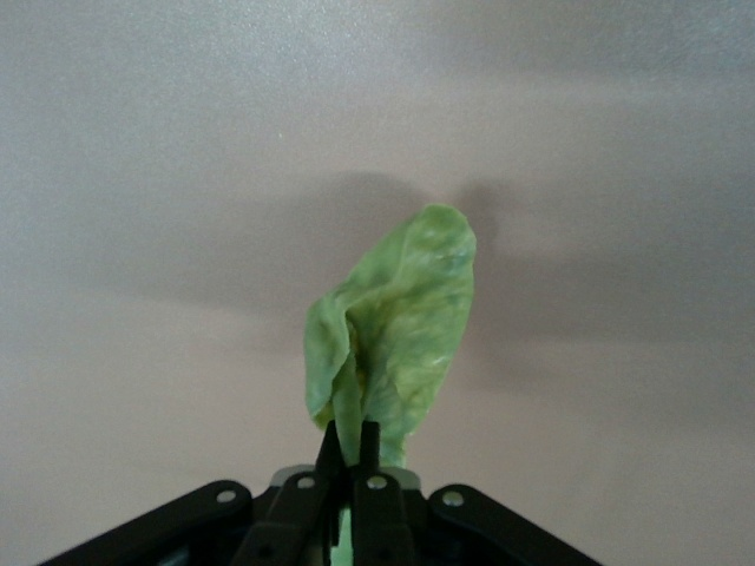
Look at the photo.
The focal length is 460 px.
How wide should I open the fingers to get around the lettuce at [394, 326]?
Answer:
4.9 centimeters
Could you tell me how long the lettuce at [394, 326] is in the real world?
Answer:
8.1 centimeters
